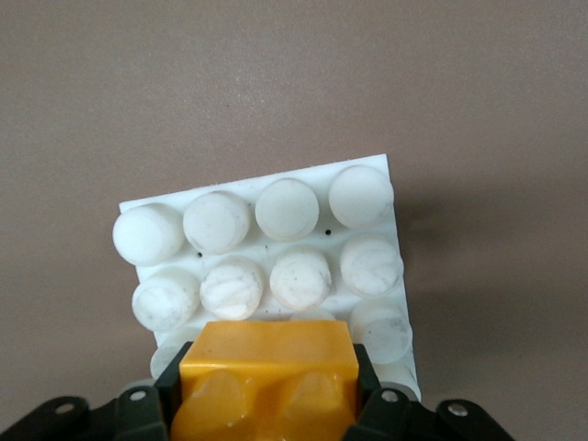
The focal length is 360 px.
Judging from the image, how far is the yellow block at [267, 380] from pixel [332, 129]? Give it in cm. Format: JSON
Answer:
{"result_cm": 10.7}
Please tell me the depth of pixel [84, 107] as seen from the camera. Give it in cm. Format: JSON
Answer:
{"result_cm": 16.1}
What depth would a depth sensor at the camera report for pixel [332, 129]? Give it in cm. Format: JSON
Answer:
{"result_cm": 16.0}
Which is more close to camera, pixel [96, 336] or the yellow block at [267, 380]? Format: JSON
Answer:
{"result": "yellow block at [267, 380]"}
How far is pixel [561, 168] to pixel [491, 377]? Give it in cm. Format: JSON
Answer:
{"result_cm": 10.9}
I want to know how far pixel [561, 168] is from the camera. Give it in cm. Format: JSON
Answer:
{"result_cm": 16.2}
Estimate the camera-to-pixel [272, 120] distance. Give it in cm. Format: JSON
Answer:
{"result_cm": 16.0}
